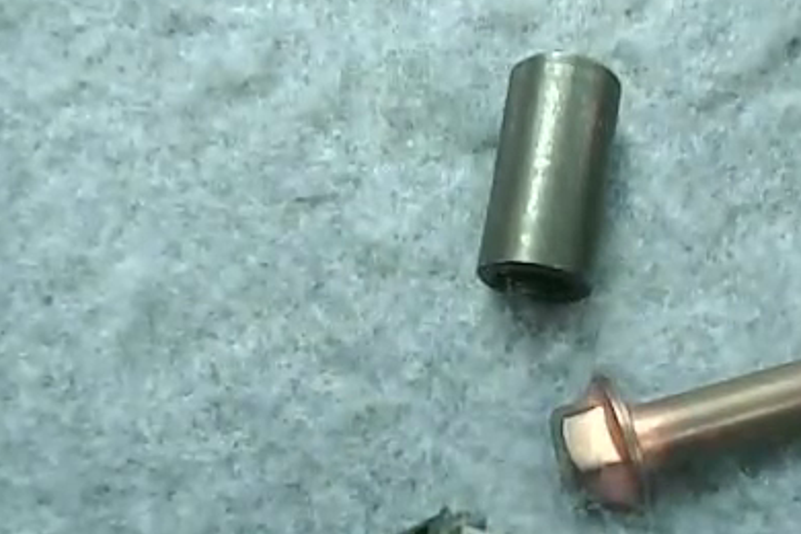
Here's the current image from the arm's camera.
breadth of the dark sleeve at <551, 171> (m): 0.017
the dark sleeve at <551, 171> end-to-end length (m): 0.036
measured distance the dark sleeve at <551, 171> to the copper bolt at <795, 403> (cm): 4.9
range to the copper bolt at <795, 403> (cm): 13.3
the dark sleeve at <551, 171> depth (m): 0.136
